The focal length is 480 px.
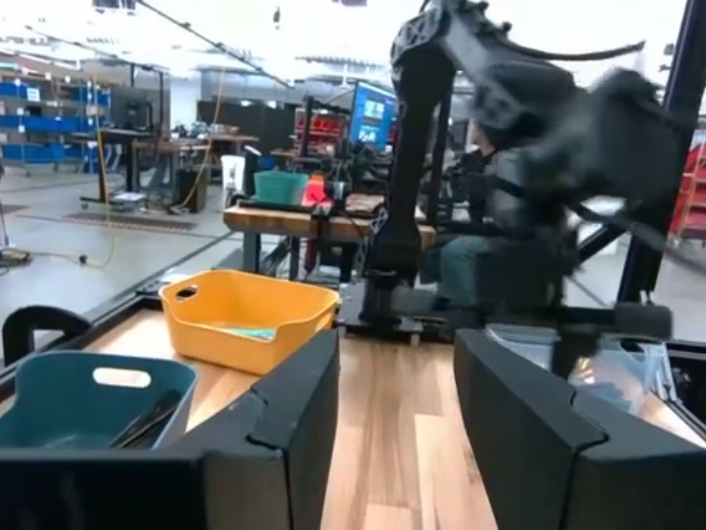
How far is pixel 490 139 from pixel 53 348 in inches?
20.91

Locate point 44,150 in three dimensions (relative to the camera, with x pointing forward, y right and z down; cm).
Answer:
(542.6, -350.1, -129.5)

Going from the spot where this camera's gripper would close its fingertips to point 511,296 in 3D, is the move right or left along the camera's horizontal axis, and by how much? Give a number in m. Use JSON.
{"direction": "right", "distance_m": 0.096}

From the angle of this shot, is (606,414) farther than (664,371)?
No

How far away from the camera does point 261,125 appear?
5173 mm

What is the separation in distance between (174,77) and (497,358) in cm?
582.1

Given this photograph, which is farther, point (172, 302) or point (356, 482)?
point (172, 302)

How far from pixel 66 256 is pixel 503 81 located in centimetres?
416.3

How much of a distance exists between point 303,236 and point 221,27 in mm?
4038

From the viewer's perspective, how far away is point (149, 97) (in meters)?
5.150

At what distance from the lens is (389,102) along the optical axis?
9.190ft

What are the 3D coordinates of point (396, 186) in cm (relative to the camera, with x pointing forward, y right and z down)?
(64.6, 5.9, -10.6)

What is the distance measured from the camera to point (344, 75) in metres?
4.884

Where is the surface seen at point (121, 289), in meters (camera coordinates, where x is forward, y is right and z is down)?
(3.201, -1.552, 0.163)

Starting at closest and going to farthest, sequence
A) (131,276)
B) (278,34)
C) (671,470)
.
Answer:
(671,470) → (131,276) → (278,34)

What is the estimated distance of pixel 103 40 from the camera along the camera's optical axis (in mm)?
4964

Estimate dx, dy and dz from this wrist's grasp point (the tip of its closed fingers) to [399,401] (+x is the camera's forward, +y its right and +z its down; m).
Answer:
(0.430, 0.041, 0.135)

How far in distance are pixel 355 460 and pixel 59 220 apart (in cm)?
524.2

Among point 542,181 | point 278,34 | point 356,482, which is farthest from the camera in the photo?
point 278,34

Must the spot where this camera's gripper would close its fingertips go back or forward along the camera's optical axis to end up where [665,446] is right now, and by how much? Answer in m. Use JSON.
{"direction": "back", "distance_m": 0.052}

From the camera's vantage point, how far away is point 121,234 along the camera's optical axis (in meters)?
4.571

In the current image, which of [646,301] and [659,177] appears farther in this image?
[646,301]

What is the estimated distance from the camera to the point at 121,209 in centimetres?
533.0

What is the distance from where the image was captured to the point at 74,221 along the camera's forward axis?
4.748 meters

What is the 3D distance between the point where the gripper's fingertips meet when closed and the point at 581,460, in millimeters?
55

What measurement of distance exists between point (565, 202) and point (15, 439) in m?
0.442

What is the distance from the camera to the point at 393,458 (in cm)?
44.0
